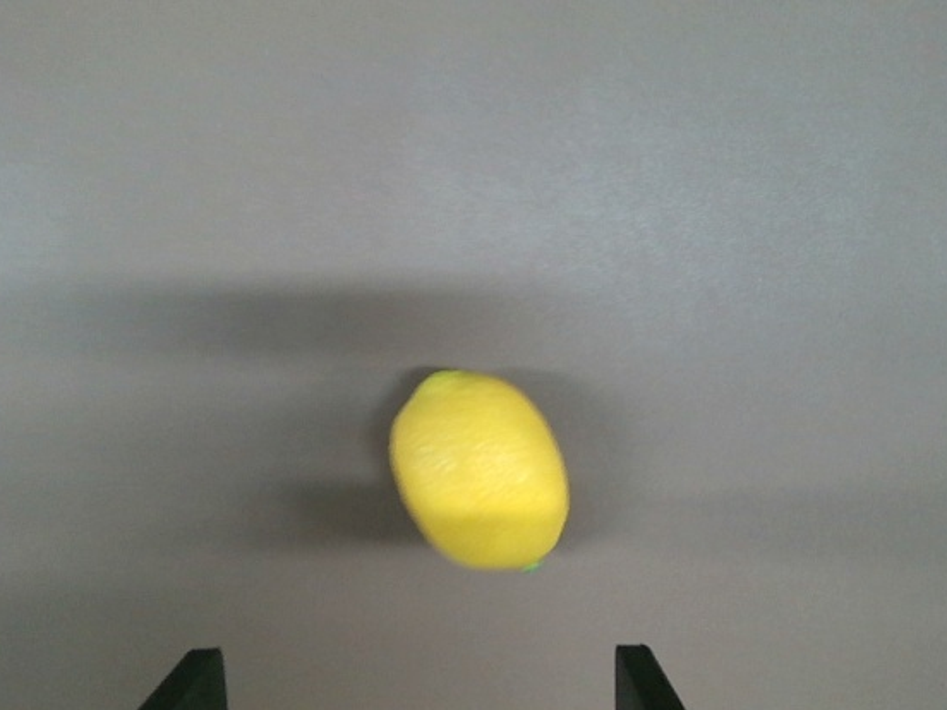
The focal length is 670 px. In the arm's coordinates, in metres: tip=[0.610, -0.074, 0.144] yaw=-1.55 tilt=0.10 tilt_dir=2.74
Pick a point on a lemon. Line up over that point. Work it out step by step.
Lemon: at (481, 469)
Where the gripper would land: (443, 526)
Gap right in the picture ≈ 0.014 m
Gap up in the picture ≈ 0.024 m
Picture right, in the arm's axes = (cos(yaw), sin(yaw)) = (cos(-1.55), sin(-1.55)) = (0.021, -1.000)
Picture up, in the arm's axes = (-sin(yaw), cos(yaw)) = (1.000, 0.021)
Move = gap right · picture right + gap up · picture up = 0.014 · (0.021, -1.000) + 0.024 · (1.000, 0.021) = (0.024, -0.013) m
New position = tip + move = (0.610, -0.074) + (0.024, -0.013) = (0.634, -0.087) m
Length of the move = √(0.024² + (-0.013)²) = 0.027 m
Lined up to begin with (within 0.02 m)? 0.027 ≥ 0.02, so no
